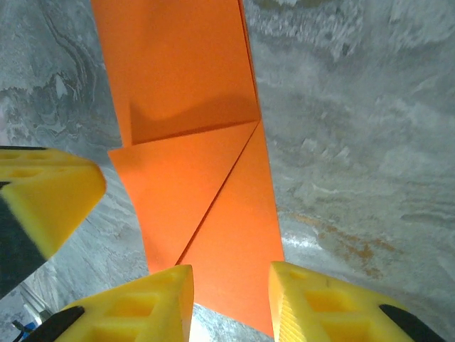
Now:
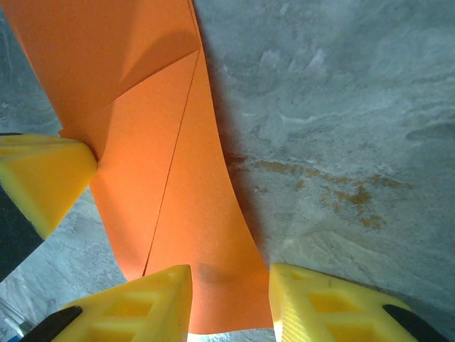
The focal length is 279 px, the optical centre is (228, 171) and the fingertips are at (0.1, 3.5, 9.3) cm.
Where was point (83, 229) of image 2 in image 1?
[127, 237]
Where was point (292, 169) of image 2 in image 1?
[316, 223]
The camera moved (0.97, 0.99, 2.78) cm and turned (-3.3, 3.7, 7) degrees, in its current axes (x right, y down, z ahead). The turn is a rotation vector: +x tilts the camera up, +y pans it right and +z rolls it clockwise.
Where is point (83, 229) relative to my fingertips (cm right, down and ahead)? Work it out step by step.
In image 1: (127, 237)
Lens distortion: small
Without the rotation = (127, 237) rotated by (3.3, -3.7, -7) degrees = (116, 235)
Disparity in x = 116 − 83 = 33 px
Pixels from centre = 116 − 228 = -112 px
Depth = (focal length × move right − pixels from centre × move ahead) / disparity = (279 × 0.97 − (-112) × 2.78) / 33 = (270.63 − (-311.36)) / 33 = 581.99 / 33 = 17.6 cm
Right of the camera = (x − centre x) × depth / focal length = (83 − 228) × 17.6 / 279 = -9.1 cm
Down from the camera = (y − centre y) × depth / focal length = (229 − 171) × 17.6 / 279 = 3.7 cm
Offset = (right, down, depth) − fingertips = (-9.1, 3.7, 17.6) − (0.1, 3.5, 9.3) = (-9.2, 0.2, 8.3) cm
Between the fingers? no
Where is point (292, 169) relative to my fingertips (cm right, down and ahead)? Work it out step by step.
In image 1: (316, 223)
Lens distortion: small
Without the rotation = (316, 223) rotated by (3.3, -3.7, -7) degrees = (301, 196)
Disparity in y = 196 − 169 = 27 px
Pixels from centre = 196 − 171 = 25 px
Depth = (focal length × move down − pixels from centre × move ahead) / disparity = (279 × 0.99 − 25 × 2.78) / 27 = (276.21 − 69.5) / 27 = 206.71 / 27 = 7.7 cm
Right of the camera = (x − centre x) × depth / focal length = (292 − 228) × 7.7 / 279 = 1.8 cm
Down from the camera = (y − centre y) × depth / focal length = (169 − 171) × 7.7 / 279 = -0.1 cm
Offset = (right, down, depth) − fingertips = (1.8, -0.1, 7.7) − (0.1, 3.5, 9.3) = (1.7, -3.6, -1.6) cm
Between the fingers? no
